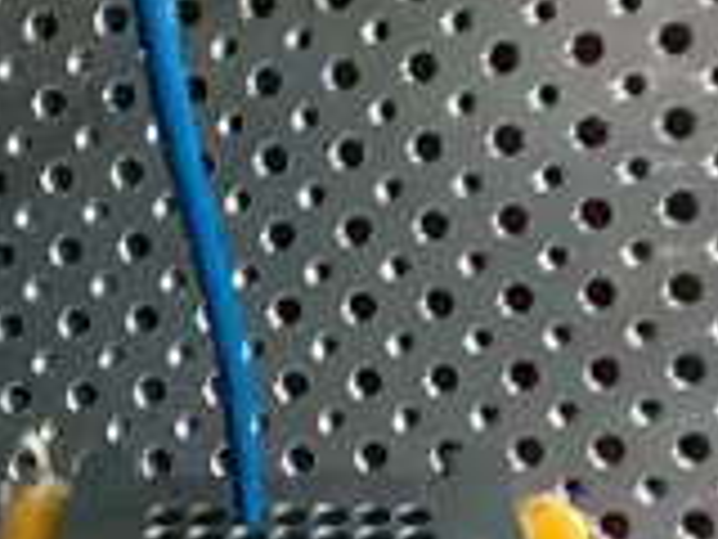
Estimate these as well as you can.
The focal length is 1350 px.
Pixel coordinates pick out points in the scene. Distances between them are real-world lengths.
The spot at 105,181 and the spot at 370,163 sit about 7 cm from each other.
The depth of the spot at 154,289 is 36 cm.
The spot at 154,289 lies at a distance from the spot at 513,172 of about 10 cm.
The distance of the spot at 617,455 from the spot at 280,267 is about 10 cm.
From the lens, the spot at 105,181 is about 36 cm away.
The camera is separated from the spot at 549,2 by 34 cm.
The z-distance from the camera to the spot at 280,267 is 35 cm.
